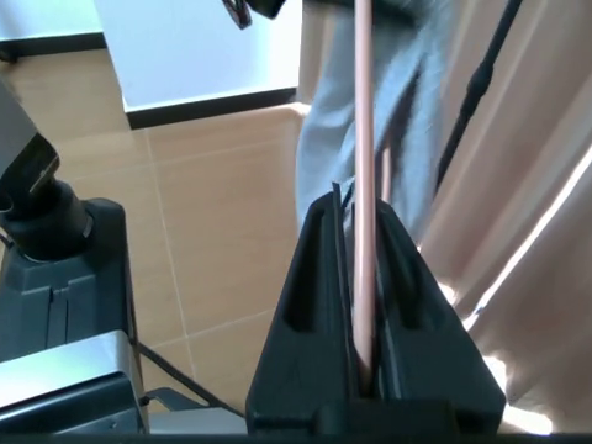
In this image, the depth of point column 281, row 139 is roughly 1.829 m.
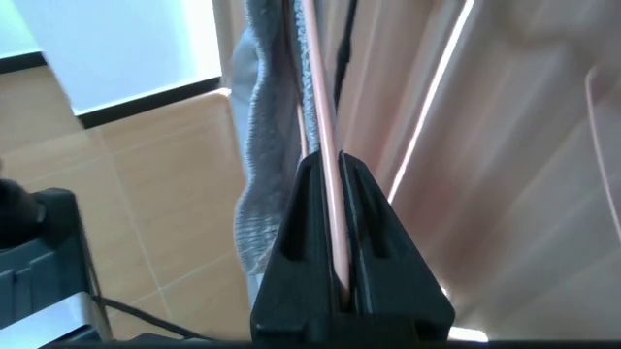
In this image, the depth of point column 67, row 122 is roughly 1.746 m.
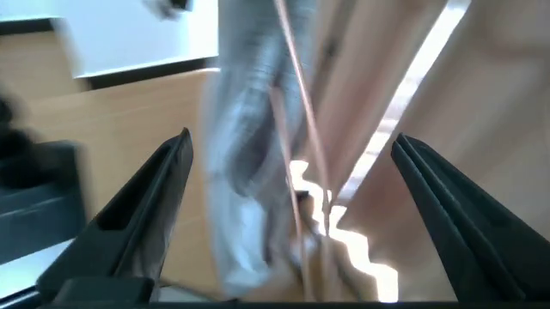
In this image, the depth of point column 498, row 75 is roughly 0.555 m.
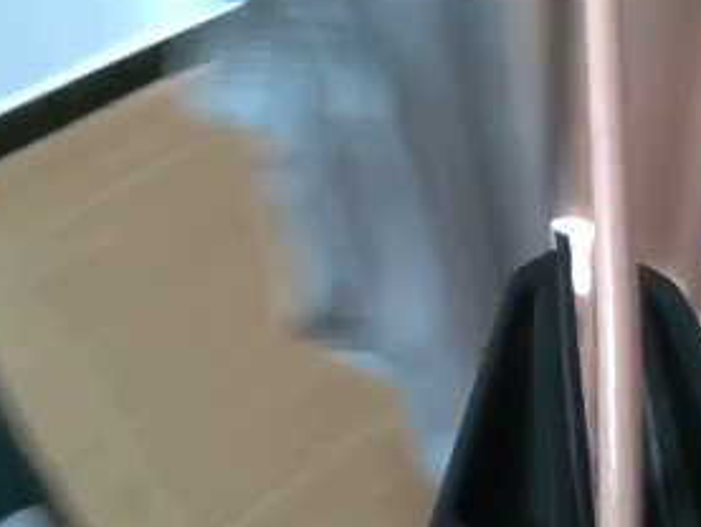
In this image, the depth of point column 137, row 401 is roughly 1.483 m.
